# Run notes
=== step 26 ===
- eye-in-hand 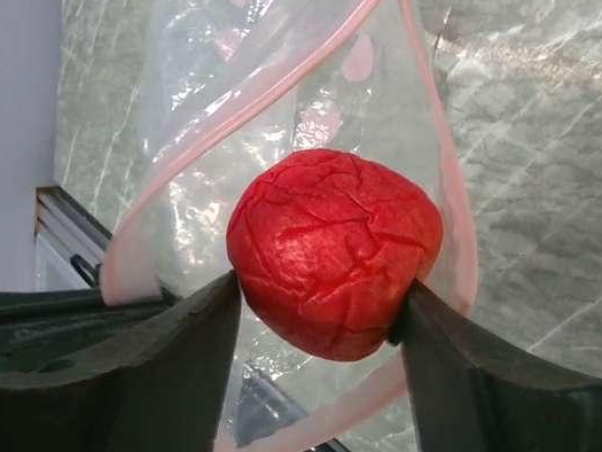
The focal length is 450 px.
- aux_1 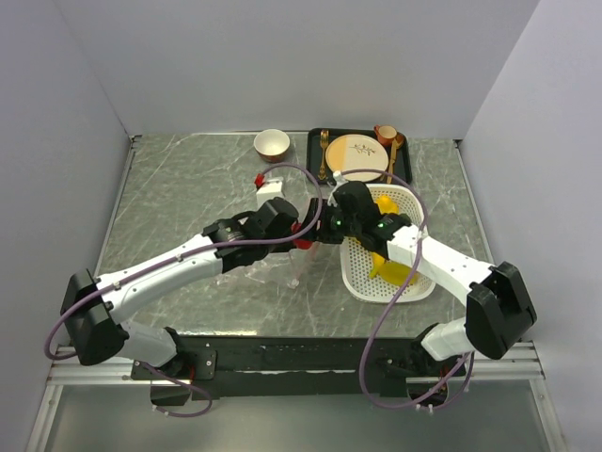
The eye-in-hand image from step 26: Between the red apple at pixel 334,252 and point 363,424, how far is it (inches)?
approx. 10.1 inches
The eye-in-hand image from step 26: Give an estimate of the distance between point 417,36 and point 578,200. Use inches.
approx. 5.1 inches
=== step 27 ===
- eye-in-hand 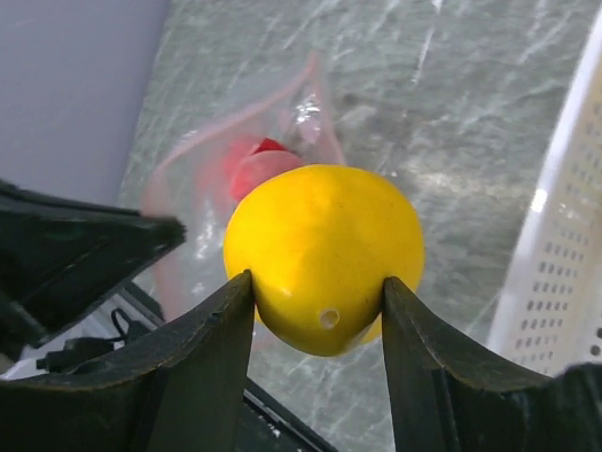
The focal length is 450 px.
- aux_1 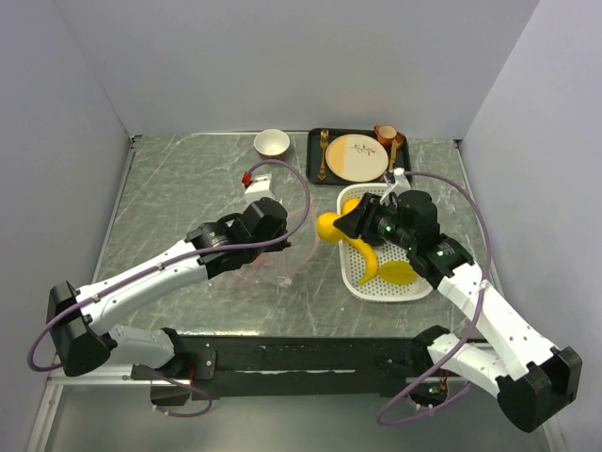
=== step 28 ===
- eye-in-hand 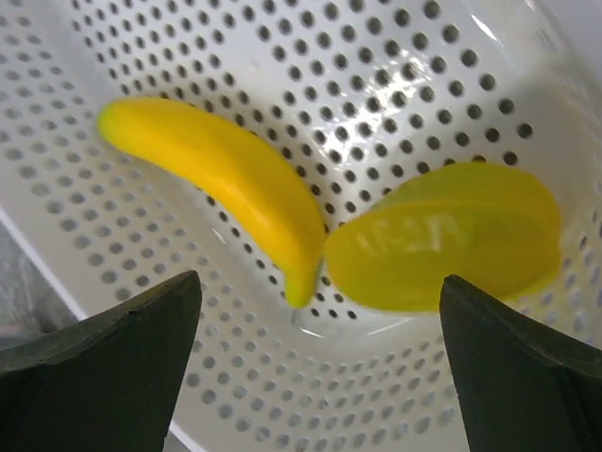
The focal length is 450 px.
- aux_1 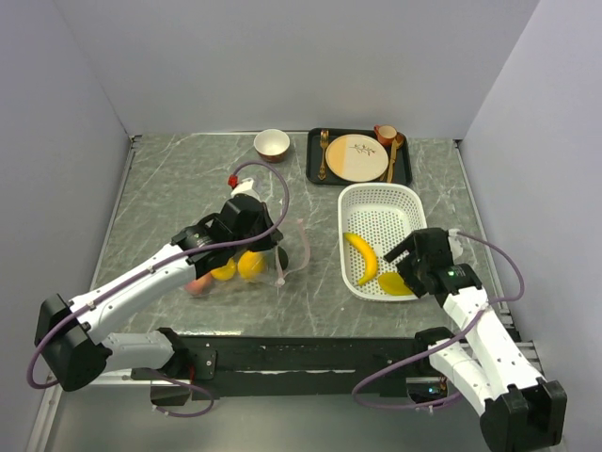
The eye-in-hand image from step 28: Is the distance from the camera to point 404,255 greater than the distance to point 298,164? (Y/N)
N
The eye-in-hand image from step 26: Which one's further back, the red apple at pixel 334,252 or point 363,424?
point 363,424
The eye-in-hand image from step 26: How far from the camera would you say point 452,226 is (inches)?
approx. 10.4 inches
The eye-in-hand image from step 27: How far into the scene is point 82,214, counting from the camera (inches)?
approx. 8.9 inches
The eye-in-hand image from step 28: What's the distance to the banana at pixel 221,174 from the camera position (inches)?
approx. 8.3 inches
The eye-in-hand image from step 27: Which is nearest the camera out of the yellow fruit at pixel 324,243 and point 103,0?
the yellow fruit at pixel 324,243
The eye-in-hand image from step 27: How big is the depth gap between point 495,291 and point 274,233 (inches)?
approx. 7.3 inches
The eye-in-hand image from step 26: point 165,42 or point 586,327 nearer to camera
point 586,327
